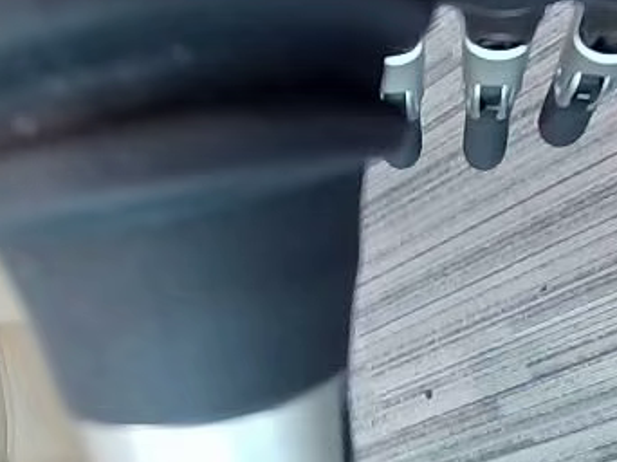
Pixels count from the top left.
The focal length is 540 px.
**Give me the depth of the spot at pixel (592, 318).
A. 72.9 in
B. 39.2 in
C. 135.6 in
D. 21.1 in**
D

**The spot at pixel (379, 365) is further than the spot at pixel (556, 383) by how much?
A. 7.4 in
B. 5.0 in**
B

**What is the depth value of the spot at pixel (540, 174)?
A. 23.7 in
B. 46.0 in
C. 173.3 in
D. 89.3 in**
A

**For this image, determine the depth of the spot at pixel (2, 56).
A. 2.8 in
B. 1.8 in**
B

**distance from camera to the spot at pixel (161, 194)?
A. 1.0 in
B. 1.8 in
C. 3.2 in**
B

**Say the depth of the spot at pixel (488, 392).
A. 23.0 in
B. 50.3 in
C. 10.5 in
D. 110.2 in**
A

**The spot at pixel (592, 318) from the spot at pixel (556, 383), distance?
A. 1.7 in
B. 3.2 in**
B

